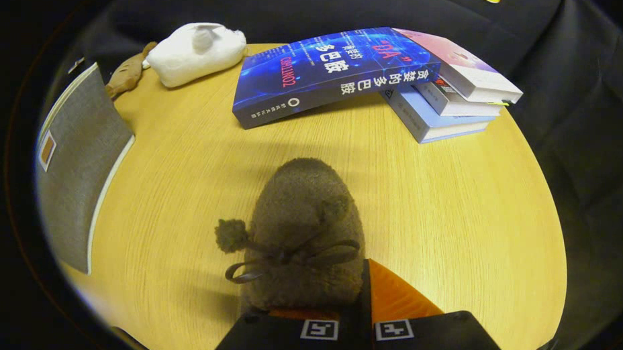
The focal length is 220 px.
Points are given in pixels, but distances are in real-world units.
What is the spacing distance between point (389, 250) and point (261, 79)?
0.901ft

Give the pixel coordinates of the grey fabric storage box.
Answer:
(79, 160)

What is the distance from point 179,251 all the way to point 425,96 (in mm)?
362

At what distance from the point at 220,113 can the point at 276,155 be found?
0.427ft

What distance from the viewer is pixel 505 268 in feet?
0.49

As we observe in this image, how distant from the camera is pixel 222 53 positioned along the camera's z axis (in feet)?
1.01

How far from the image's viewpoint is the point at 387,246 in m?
0.18

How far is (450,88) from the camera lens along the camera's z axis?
0.22 m

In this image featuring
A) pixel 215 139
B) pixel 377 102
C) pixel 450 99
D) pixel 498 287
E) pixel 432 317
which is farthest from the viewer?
pixel 377 102

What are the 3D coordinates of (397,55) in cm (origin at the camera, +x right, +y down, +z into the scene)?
(10.2, -17.9, 22.9)

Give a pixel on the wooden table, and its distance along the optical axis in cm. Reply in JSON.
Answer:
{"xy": [462, 206], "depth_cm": 20.0}

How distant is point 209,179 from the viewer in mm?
228

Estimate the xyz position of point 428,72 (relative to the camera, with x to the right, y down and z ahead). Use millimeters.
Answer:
(141, -153, 222)

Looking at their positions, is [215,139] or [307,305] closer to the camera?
[307,305]

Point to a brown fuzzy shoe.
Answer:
(307, 227)

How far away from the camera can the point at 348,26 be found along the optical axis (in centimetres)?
43.4

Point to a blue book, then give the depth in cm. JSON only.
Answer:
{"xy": [326, 72], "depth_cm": 23.7}

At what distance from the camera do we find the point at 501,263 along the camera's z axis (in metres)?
0.15

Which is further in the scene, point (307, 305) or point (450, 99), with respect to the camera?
point (450, 99)

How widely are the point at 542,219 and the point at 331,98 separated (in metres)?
0.36

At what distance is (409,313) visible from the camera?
0.234 ft
